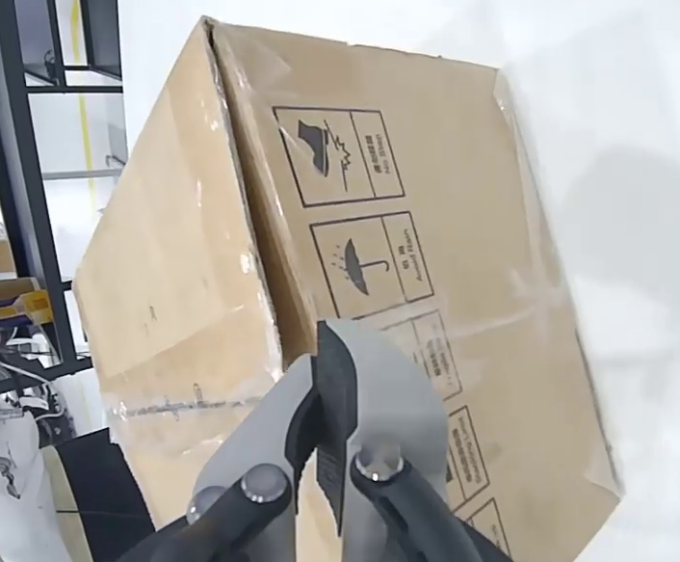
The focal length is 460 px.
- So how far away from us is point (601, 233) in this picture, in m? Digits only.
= 0.225
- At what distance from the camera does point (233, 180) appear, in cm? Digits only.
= 15.4
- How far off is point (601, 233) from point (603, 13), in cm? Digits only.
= 9.8
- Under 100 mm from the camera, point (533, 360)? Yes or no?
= No.
